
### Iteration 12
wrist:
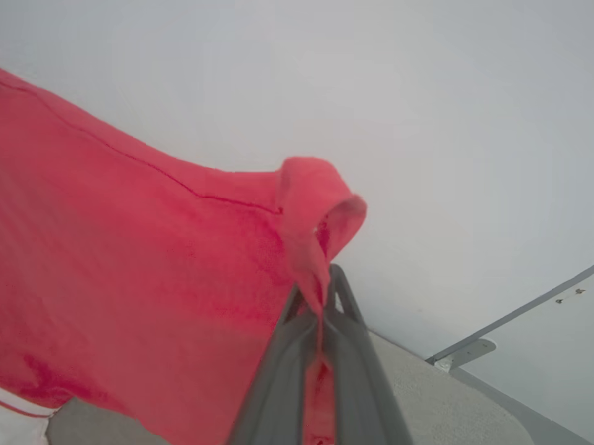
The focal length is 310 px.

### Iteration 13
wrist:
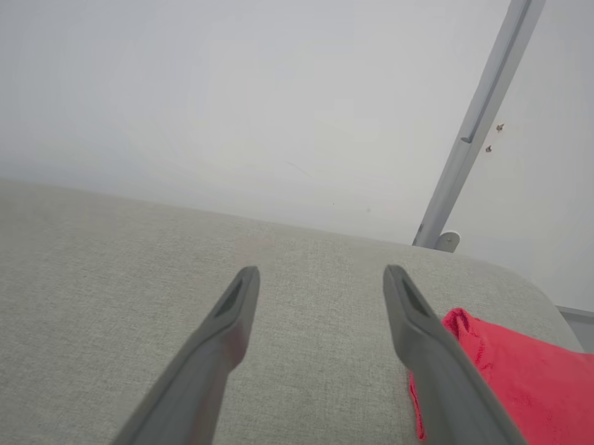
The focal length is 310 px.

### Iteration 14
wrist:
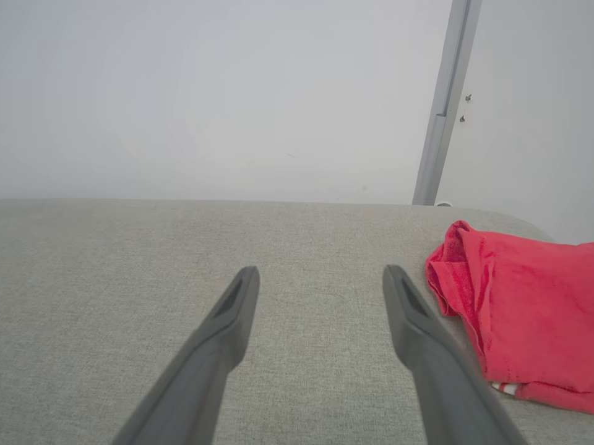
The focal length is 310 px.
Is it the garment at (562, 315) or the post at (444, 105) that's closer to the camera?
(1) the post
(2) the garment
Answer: 2
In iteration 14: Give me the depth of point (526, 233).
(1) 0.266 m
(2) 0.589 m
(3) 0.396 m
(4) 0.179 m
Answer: 3
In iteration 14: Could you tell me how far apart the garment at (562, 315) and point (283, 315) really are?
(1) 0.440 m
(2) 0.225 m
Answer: 2
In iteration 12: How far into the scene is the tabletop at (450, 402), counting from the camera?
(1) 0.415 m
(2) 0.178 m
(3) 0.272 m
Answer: 1
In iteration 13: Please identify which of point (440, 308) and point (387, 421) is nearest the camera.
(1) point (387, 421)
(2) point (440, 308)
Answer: 1
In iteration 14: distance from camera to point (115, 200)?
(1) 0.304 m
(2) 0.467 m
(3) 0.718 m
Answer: 2
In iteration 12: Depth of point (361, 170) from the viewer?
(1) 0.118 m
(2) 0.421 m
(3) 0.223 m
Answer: 2
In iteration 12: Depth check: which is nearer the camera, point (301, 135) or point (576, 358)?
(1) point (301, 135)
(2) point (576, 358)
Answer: 1
